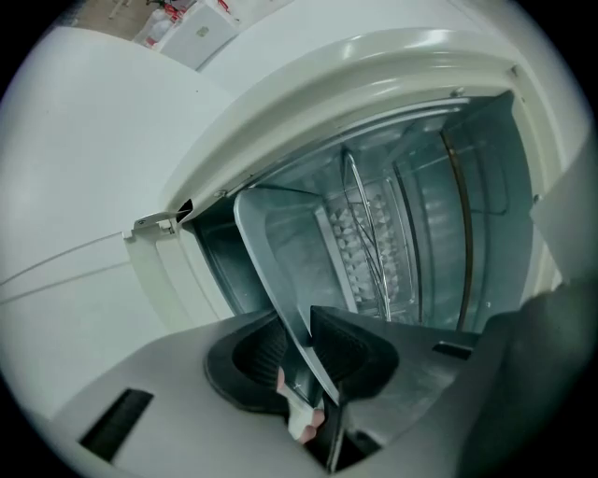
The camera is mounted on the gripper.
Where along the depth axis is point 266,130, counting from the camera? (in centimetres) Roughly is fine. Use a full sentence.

In camera coordinates, point 266,130 has a depth of 4 cm.

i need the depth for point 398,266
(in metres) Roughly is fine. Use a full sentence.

In camera coordinates, point 398,266 has a depth of 0.26 m.

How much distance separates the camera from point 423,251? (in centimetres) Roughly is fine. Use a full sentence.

Measured from the camera, point 423,251 is 20 cm away.

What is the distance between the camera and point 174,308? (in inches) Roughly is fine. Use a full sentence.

Relative to the camera, point 174,308 sits at a depth of 3 in.

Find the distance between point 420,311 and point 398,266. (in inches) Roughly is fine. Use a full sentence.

The distance separating point 420,311 and point 398,266 is roughly 4 in.

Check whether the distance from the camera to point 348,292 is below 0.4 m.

yes

